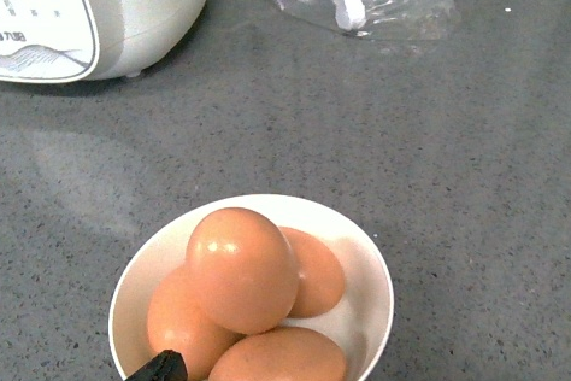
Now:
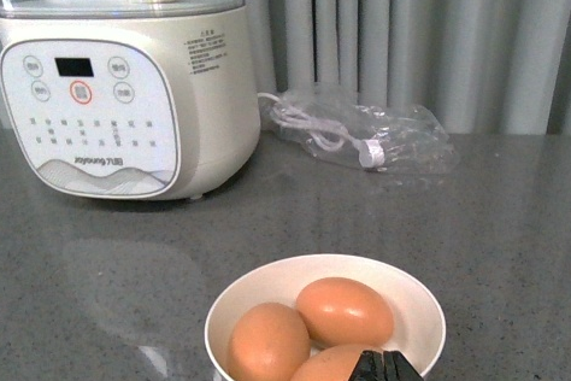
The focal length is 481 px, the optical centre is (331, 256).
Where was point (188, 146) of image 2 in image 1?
[106, 17]
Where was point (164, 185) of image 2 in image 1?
[84, 67]
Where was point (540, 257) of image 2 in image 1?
[532, 172]
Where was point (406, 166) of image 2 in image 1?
[392, 30]
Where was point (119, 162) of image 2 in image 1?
[21, 37]
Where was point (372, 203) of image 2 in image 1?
[345, 84]
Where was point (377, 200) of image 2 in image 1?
[352, 81]
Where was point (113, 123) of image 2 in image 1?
out of view
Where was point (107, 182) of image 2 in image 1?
[14, 62]
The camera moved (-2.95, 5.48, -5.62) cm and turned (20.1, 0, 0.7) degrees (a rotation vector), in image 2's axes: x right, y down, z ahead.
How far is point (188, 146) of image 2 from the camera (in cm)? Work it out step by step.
In image 1: (106, 17)
Lens distortion: small
Corrected for the turn = (106, 17) rotated by (-20.1, 0, -0.7) degrees = (126, 205)
Shift in x = 126 - 188 = -62 px
Pixels from centre = 126 - 331 = -205 px
Depth = (focal length · move right - pixels from centre · move ahead) / shift = (481 · (-2.95) - (-205) · (-5.62)) / (-62) = (-1418.95 - 1152.1) / (-62) = -2571.05 / (-62) = 41.5 cm
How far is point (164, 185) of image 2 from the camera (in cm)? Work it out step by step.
In image 1: (84, 67)
Lens distortion: small
Corrected for the turn = (84, 67) rotated by (-20.1, 0, -0.7) degrees = (100, 247)
Shift in x = 100 - 164 = -64 px
Pixels from centre = 100 - 331 = -231 px
Depth = (focal length · move right - pixels from centre · move ahead) / shift = (481 · (-2.95) - (-231) · (-5.62)) / (-64) = (-1418.95 - 1298.22) / (-64) = -2717.17 / (-64) = 42.5 cm
